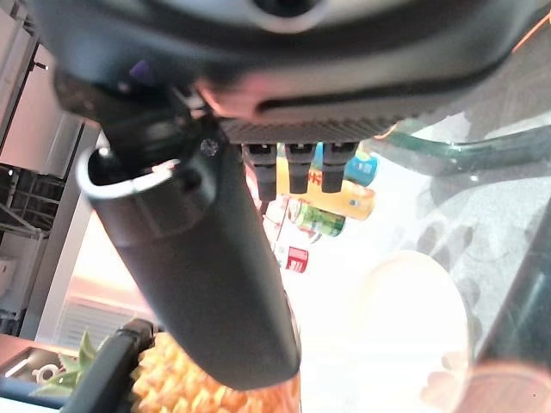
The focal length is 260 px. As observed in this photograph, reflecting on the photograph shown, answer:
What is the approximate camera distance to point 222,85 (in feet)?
0.164

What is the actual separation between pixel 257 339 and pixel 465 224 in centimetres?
31.5

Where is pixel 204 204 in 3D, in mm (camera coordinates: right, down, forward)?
(-16, -3, 62)

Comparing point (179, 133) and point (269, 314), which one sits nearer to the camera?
point (179, 133)

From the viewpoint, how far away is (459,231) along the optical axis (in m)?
0.306

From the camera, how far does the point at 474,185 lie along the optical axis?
306 millimetres

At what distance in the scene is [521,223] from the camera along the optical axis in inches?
9.66

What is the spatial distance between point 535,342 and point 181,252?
280 millimetres

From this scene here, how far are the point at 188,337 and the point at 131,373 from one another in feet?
0.307

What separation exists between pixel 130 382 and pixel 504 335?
28.2 cm

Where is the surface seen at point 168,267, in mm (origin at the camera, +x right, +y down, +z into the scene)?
(-27, 14, 67)

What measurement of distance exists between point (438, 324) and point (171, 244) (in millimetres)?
302

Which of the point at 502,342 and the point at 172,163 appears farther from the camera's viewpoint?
the point at 502,342

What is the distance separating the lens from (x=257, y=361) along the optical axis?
9.4 centimetres

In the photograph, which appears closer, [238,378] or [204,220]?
[204,220]

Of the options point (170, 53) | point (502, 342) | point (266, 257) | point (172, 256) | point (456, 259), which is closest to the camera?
point (170, 53)

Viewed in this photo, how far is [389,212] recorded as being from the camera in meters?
0.439

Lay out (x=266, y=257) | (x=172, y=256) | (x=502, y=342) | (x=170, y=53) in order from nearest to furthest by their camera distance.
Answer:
1. (x=170, y=53)
2. (x=172, y=256)
3. (x=266, y=257)
4. (x=502, y=342)

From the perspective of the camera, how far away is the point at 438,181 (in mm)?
359

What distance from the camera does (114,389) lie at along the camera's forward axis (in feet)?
0.439

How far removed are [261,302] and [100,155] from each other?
0.061 meters

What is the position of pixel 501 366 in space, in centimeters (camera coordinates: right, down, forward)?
(18.7, 12.5, 20.9)

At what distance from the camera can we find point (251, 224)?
7.7 cm
